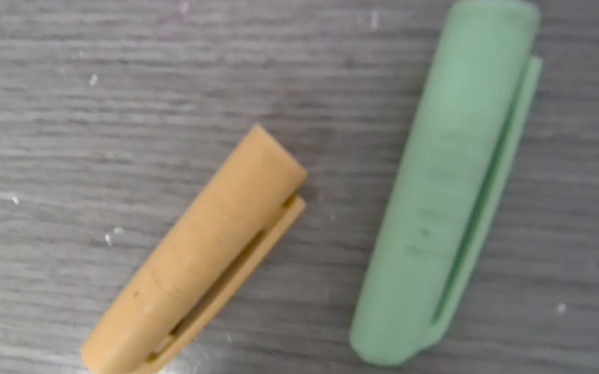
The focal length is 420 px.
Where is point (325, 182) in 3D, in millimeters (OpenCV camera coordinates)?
(4, 0, 86)

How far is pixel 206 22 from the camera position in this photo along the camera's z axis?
0.276 feet

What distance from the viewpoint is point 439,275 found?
0.250 feet

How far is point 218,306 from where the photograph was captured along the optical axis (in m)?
0.082

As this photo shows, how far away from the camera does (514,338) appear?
8.8 centimetres

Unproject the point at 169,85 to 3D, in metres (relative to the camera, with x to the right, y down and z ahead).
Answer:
(-0.027, -0.019, 0.085)

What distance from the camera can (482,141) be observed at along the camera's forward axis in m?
0.076

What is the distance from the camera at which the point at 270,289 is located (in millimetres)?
87

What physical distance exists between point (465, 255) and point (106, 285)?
2.89 inches

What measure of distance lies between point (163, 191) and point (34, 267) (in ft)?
0.120

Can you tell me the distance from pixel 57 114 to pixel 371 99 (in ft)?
0.214

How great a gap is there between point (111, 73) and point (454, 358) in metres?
0.089

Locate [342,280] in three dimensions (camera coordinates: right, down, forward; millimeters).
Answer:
(8, 18, 87)

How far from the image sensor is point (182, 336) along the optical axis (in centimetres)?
8.2

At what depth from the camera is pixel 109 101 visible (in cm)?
8.5

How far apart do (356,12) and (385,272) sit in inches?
1.78

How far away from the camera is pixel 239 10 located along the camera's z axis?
8.4 centimetres
